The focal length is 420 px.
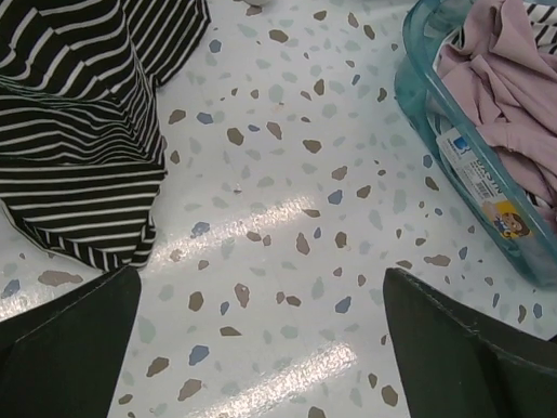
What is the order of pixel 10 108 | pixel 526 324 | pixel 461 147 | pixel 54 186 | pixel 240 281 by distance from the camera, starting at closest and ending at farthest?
pixel 10 108
pixel 54 186
pixel 240 281
pixel 461 147
pixel 526 324

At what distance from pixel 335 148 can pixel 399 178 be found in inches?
2.96

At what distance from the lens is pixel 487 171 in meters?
0.390

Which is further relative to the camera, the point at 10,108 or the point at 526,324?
the point at 526,324

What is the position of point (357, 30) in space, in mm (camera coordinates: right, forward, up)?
(91, 480, 204)

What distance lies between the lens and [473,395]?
8.2cm

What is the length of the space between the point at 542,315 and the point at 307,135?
314mm

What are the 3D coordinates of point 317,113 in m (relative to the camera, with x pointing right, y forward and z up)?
(0.040, 0.434, 0.099)

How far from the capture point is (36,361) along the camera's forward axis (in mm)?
86

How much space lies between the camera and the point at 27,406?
3.30 inches

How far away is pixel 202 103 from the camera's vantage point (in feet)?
1.319

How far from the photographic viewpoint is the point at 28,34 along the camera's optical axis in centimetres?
18.4

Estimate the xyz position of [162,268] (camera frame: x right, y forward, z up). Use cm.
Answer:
(-9.6, 35.1, -4.9)

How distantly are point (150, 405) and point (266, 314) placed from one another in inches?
4.47

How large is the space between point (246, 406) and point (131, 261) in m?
0.148

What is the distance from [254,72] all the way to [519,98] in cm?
29.9

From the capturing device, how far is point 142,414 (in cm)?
31.7

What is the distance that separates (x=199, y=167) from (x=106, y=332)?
0.272 metres

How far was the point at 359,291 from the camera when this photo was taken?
0.393 m

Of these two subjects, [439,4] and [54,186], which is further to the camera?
[439,4]

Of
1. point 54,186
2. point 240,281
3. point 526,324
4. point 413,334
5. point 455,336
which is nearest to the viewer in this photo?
point 455,336

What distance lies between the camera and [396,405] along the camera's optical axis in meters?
0.372

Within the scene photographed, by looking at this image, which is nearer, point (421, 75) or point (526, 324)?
point (421, 75)
